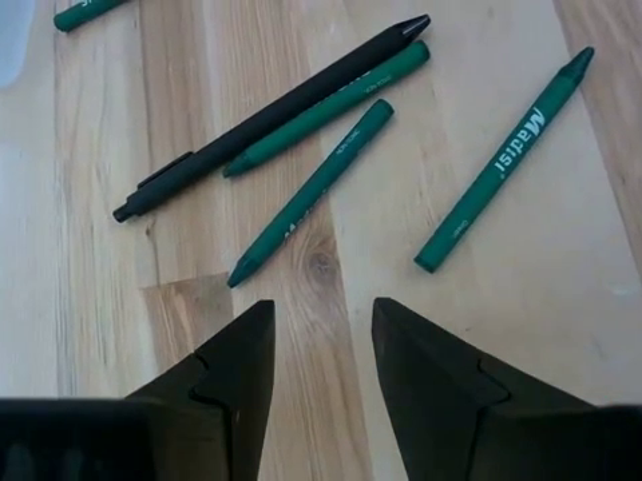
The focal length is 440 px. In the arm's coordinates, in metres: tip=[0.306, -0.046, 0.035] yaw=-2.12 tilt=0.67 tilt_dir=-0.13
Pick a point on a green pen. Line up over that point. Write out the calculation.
Green pen: pixel (412, 58)
Spot straight below the gripper: (355, 329)
Error right in the image ≈ 0.026 m
Error up in the image ≈ 0.093 m
Image right, in the arm's axes = (cos(yaw), sin(yaw)) = (cos(-2.12), sin(-2.12)) = (-0.522, -0.853)
Image up, in the arm's axes = (-sin(yaw), cos(yaw)) = (0.853, -0.522)
Move = error right * image right + error up * image up = 0.026 * (-0.522, -0.853) + 0.093 * (0.853, -0.522) = (0.066, -0.071) m
New position = tip + move = (0.306, -0.046) + (0.066, -0.071) = (0.372, -0.117) m
Distance to move = sqrt(0.066^2 + (-0.071)^2) = 0.097 m
Lined up already (within 0.02 m)? 0.097 >= 0.02, so no
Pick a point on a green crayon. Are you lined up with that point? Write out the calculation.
Green crayon: pixel (502, 166)
Spot straight below the gripper: (355, 329)
Error right in the image ≈ 0.051 m
Error up in the image ≈ 0.050 m
Image right, in the arm's axes = (cos(yaw), sin(yaw)) = (cos(-2.12), sin(-2.12)) = (-0.522, -0.853)
Image up, in the arm's axes = (-sin(yaw), cos(yaw)) = (0.853, -0.522)
Move = error right * image right + error up * image up = 0.051 * (-0.522, -0.853) + 0.050 * (0.853, -0.522) = (0.016, -0.070) m
New position = tip + move = (0.306, -0.046) + (0.016, -0.070) = (0.322, -0.116) m
Distance to move = sqrt(0.016^2 + (-0.070)^2) = 0.072 m
Lined up (within 0.02 m)? 0.072 >= 0.02, so no
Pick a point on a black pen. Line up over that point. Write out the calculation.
Black pen: pixel (198, 162)
Spot straight below the gripper: (355, 329)
Error right in the image ≈ -0.059 m
Error up in the image ≈ 0.067 m
Image right, in the arm's axes = (cos(yaw), sin(yaw)) = (cos(-2.12), sin(-2.12)) = (-0.522, -0.853)
Image up, in the arm's axes = (-sin(yaw), cos(yaw)) = (0.853, -0.522)
Move = error right * image right + error up * image up = -0.059 * (-0.522, -0.853) + 0.067 * (0.853, -0.522) = (0.088, 0.015) m
New position = tip + move = (0.306, -0.046) + (0.088, 0.015) = (0.394, -0.031) m
Distance to move = sqrt(0.088^2 + 0.015^2) = 0.089 m
Lined up already (within 0.02 m)? 0.089 >= 0.02, so no
